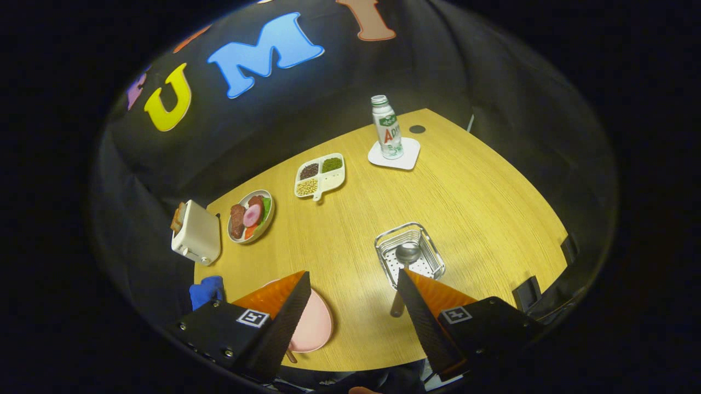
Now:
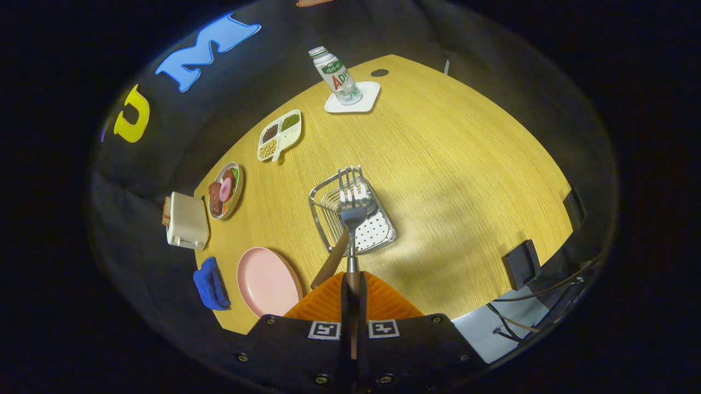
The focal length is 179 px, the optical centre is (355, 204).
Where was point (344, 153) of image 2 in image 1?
[387, 206]
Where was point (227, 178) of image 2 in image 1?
[254, 205]
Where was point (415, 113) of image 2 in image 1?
[450, 176]
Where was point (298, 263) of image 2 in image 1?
[332, 299]
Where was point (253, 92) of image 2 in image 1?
[298, 125]
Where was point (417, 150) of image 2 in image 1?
[451, 209]
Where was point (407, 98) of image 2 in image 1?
[442, 160]
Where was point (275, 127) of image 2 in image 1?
[314, 166]
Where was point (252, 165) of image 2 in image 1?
[286, 199]
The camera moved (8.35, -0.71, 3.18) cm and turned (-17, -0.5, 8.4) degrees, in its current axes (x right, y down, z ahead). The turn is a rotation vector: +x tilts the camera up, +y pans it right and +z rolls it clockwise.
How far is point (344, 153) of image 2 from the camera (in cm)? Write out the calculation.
Match in image 1: (387, 206)
Lens distortion: too large to triangulate
Depth ≈ 32.5 cm
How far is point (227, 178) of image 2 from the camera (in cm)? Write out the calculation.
Match in image 1: (254, 205)
Lens distortion: too large to triangulate
Depth ≈ 43.3 cm
